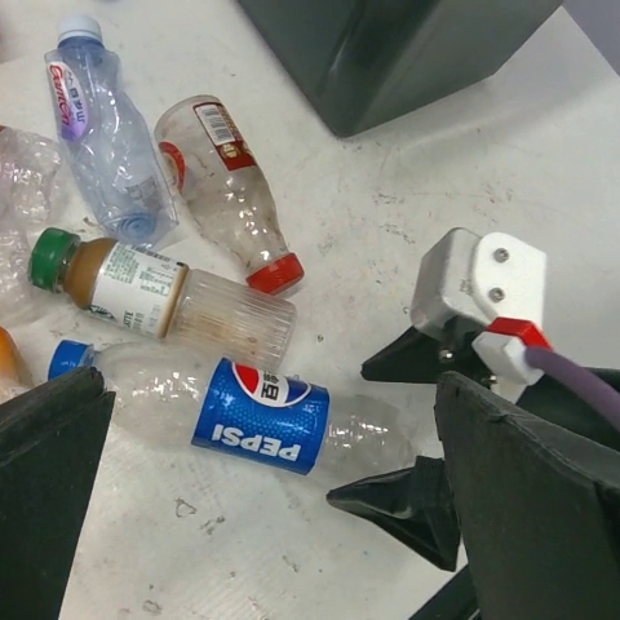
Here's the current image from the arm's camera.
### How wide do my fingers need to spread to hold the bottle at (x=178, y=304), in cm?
Around 5.0 cm across.

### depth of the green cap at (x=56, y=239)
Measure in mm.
Looks like 348 mm.

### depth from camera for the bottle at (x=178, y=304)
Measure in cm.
It's roughly 35.1 cm from the lens.

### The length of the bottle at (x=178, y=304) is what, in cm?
That's around 16.8 cm.

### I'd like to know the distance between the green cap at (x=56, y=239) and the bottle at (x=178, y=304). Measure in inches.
Somewhere around 3.4 in.

